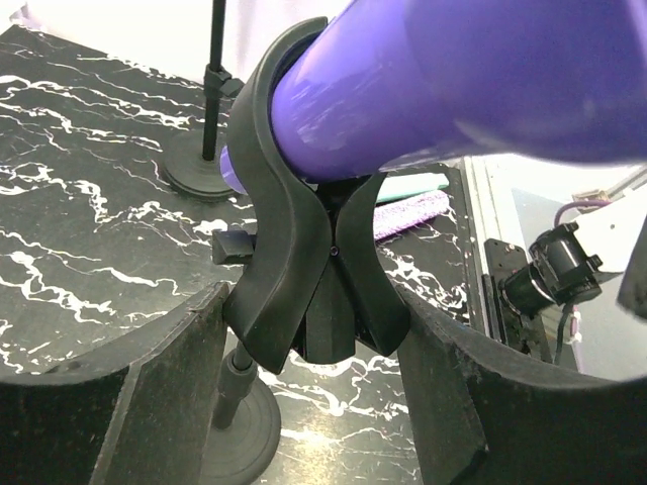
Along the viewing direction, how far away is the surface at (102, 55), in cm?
58.2 centimeters.

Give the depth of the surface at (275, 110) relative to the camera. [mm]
100 millimeters.

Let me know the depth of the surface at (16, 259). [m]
0.388 meters.

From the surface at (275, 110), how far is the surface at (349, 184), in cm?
2.9 centimeters.

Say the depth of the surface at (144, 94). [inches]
22.2 inches.

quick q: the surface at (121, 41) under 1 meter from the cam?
Yes.

